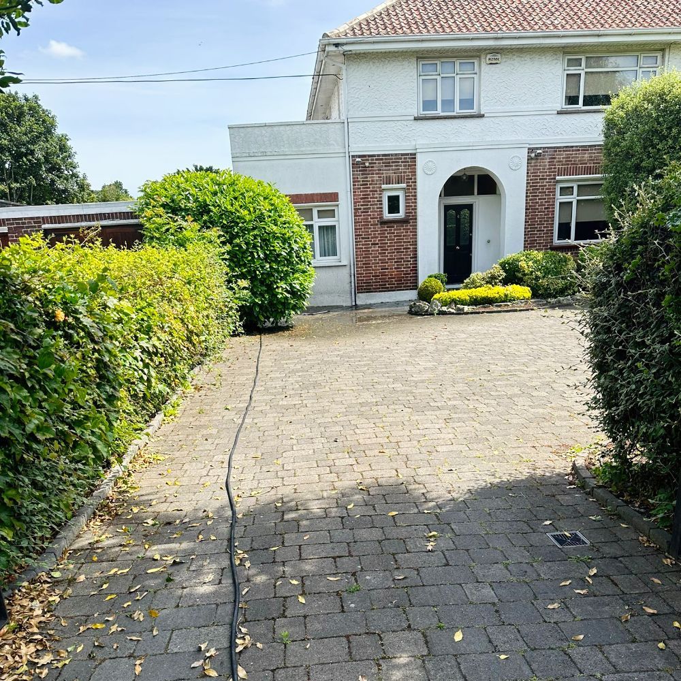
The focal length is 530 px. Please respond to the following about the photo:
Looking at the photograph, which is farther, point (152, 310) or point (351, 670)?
point (152, 310)

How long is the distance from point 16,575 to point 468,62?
1606 centimetres

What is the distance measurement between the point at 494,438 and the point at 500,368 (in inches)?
116

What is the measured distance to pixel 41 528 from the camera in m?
3.45

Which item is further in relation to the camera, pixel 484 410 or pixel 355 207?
pixel 355 207

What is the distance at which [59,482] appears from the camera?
3.52 metres

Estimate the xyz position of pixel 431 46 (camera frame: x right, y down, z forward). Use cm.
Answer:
(245, -791, 1438)

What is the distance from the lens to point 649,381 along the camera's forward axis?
3.48 metres

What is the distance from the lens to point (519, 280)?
1498cm

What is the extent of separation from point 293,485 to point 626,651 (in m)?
2.69

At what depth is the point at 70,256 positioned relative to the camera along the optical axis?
4.81 m

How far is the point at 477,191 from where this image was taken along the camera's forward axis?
1692 centimetres

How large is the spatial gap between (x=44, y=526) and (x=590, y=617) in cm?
334

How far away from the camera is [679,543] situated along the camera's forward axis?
3338mm

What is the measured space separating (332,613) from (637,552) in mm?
2039

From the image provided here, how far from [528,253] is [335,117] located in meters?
8.23

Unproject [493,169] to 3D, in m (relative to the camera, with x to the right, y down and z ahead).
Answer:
(4.49, -5.03, 15.67)

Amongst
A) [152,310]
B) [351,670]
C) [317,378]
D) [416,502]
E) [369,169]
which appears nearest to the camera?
[351,670]

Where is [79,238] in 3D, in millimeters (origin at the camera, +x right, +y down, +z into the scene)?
(-6945, -2725, 14203)

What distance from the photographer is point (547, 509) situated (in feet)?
13.4

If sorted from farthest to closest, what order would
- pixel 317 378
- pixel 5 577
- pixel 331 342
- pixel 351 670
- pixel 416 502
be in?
pixel 331 342 → pixel 317 378 → pixel 416 502 → pixel 5 577 → pixel 351 670

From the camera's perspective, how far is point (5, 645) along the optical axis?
277cm

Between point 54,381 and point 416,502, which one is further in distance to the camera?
point 416,502
